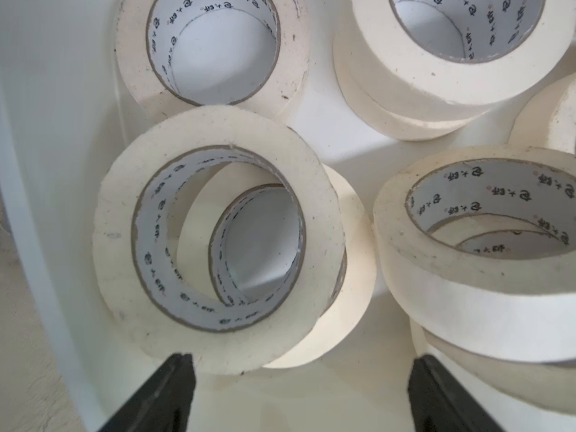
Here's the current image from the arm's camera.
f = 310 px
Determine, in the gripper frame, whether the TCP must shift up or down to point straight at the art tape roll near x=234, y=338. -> down
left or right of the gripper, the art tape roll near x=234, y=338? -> left
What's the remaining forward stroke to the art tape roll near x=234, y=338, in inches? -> 1.3
